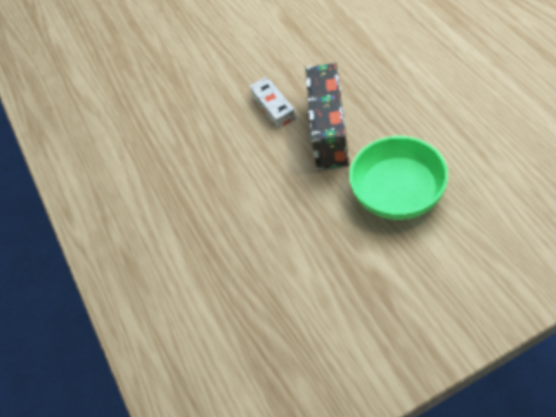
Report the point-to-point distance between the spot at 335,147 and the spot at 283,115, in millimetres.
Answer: 115
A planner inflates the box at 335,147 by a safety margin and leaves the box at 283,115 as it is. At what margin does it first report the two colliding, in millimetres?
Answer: 23
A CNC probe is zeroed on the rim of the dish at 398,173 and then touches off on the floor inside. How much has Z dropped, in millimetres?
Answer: 29
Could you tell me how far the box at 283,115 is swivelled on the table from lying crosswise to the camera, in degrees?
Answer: 60
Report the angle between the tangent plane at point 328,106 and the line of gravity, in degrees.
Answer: 90
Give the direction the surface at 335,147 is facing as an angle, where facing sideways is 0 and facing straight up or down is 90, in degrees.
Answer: 0
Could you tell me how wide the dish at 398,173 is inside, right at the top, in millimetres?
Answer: 118
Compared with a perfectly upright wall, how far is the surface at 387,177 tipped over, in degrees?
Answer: 90
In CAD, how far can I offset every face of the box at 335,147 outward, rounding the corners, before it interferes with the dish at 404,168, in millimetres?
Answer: 14
